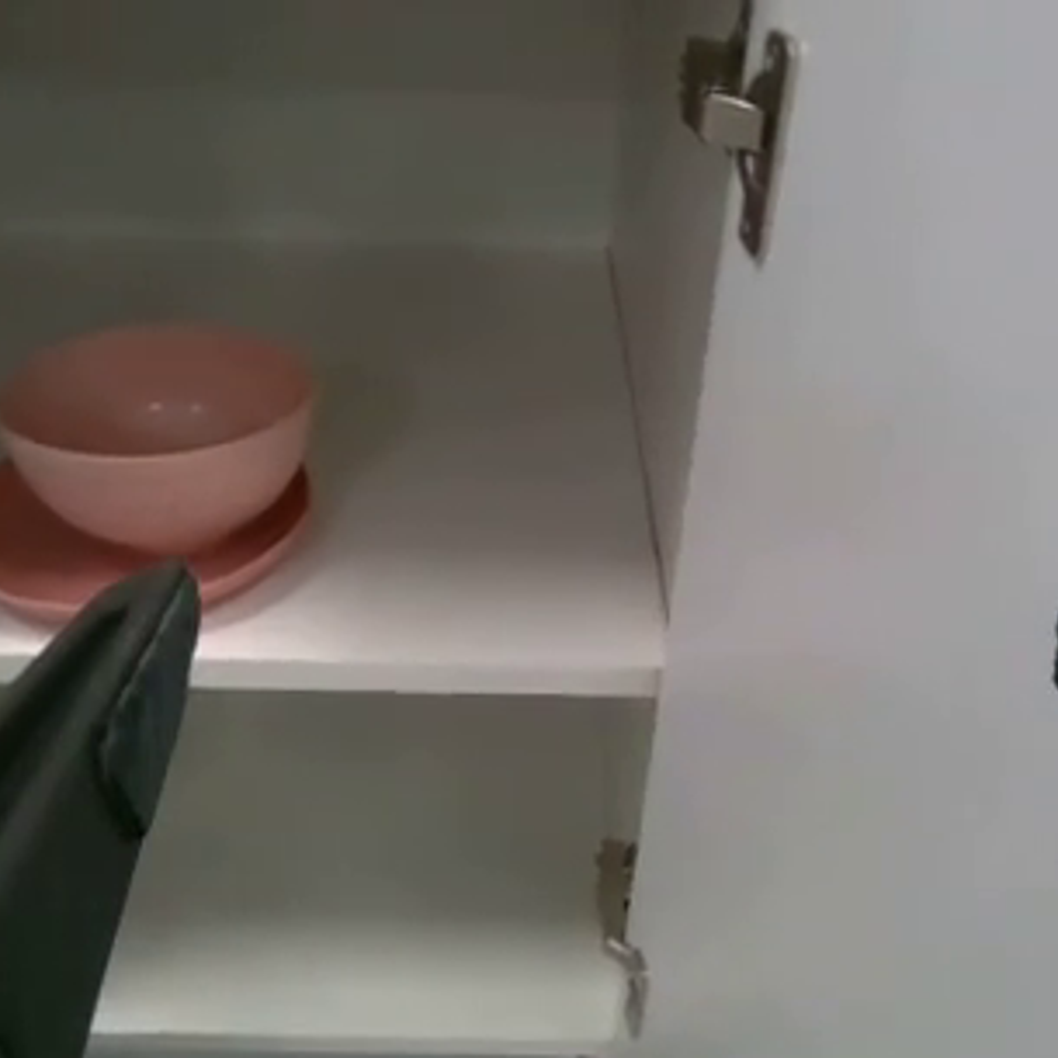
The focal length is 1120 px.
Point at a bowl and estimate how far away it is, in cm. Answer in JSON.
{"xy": [157, 414], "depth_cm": 55.7}
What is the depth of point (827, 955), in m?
0.33
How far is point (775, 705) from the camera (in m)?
0.36
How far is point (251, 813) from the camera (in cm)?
74.4
